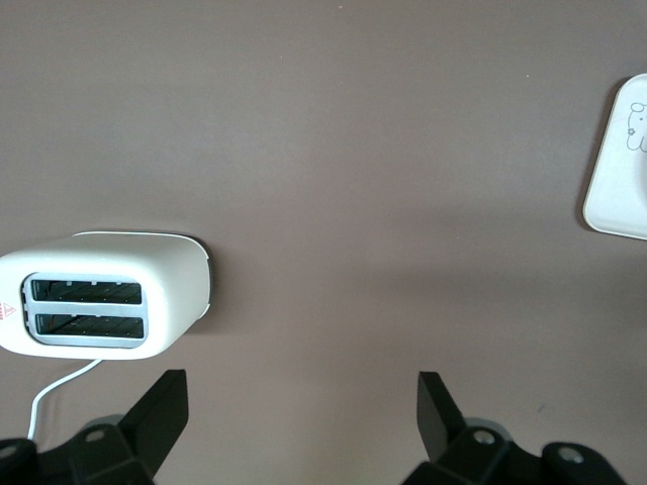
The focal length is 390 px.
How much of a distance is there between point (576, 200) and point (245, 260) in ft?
1.642

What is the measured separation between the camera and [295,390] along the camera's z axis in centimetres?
63.1

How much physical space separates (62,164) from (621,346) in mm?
899

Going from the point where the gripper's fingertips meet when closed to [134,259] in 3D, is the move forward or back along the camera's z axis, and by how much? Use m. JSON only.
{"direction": "forward", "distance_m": 0.294}

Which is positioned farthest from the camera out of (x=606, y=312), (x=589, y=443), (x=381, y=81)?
(x=589, y=443)

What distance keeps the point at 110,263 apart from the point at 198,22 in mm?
349

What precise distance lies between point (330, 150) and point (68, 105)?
384 mm

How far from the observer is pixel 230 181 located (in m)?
0.576

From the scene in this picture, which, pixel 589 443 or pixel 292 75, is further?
pixel 589 443

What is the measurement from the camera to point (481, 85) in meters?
0.547

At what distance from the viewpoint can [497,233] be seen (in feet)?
1.911

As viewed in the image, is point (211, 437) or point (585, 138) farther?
point (211, 437)

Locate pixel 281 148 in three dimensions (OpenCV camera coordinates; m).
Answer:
(-0.065, -0.143, 0.566)

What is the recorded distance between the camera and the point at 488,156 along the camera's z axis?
56.4 centimetres

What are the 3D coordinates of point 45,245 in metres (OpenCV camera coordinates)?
(-0.356, -0.002, 0.492)

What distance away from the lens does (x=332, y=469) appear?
65.5 cm

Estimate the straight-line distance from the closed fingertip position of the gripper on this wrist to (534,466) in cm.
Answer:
9.1

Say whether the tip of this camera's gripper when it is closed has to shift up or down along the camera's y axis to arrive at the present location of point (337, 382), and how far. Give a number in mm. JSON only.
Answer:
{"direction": "down", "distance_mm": 155}

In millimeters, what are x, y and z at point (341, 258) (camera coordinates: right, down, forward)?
(22, 17, 593)

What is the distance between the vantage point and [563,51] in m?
0.538

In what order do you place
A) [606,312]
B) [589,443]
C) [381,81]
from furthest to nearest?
[589,443] > [606,312] > [381,81]

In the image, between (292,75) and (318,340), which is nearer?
(292,75)

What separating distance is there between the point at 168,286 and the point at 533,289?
1.709 feet

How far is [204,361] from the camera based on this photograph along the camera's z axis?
626 mm

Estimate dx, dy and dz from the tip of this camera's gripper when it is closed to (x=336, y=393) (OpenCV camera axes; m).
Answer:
(0.026, 0.175, 0.467)

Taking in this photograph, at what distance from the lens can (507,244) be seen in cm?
58.5

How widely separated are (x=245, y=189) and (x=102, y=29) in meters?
0.294
